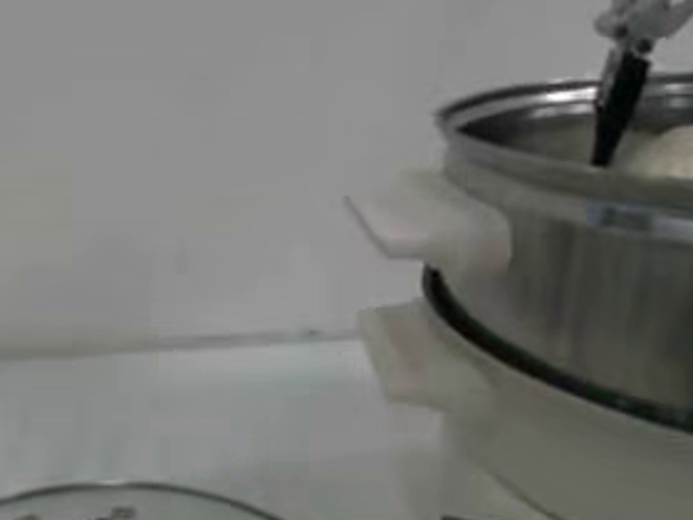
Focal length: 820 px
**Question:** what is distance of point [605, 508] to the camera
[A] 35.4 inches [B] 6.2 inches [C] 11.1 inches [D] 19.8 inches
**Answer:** C

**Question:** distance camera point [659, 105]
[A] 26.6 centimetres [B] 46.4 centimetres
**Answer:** B

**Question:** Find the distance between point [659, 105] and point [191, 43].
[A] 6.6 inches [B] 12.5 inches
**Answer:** B

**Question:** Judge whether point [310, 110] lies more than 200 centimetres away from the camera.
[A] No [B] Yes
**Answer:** A

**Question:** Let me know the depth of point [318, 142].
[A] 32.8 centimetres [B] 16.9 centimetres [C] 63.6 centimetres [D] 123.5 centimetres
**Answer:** C

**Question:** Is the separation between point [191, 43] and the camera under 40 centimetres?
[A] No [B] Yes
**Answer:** A

